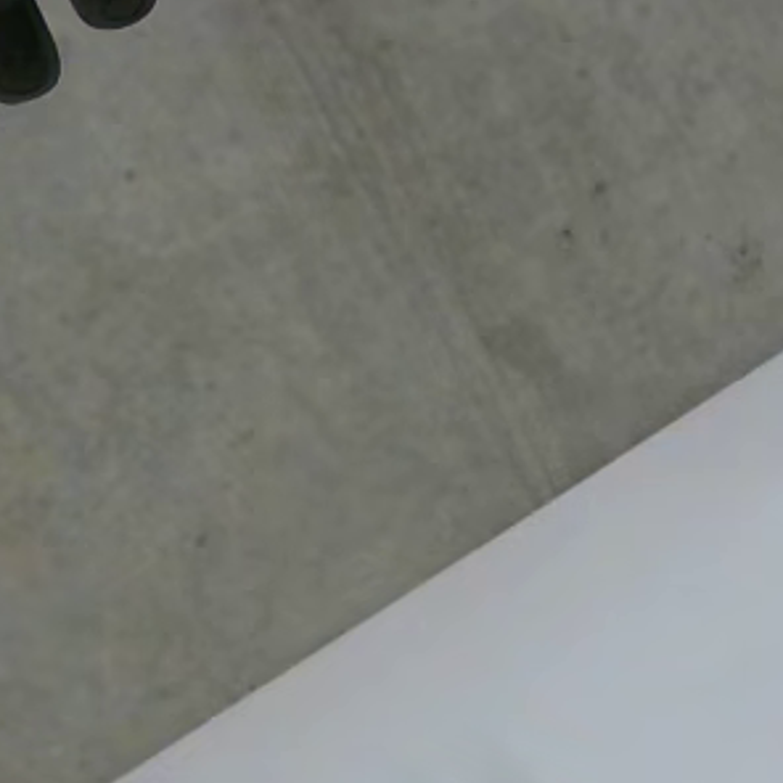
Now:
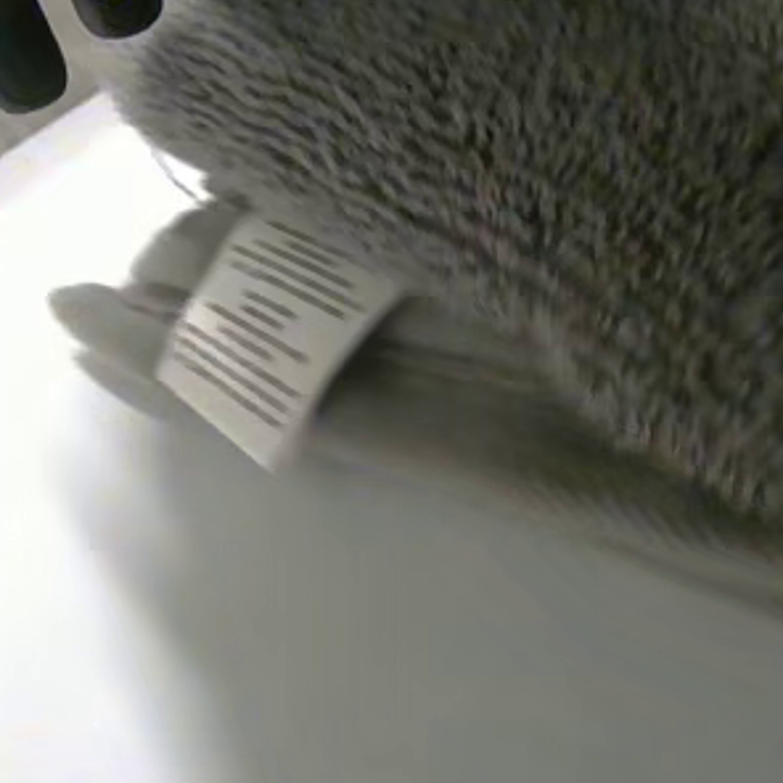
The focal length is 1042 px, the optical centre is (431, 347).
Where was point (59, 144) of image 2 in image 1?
[587, 516]
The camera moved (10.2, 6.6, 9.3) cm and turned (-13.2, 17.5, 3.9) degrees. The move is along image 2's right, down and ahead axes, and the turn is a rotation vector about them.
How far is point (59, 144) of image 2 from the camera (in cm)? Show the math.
Same point in image 1: (587, 516)
Lens distortion: small
Corrected for the turn = (587, 516) rotated by (13.2, -17.5, -3.9) degrees = (268, 273)
Disparity in x = 268 − 59 = 209 px
Pixels from centre = 268 − 431 = -163 px
Depth = (focal length × move right − pixels from centre × move ahead) / disparity = (1042 × 10.2 − (-163) × 9.3) / 209 = (10628.4 − (-1515.9)) / 209 = 12144.3 / 209 = 58.1 cm
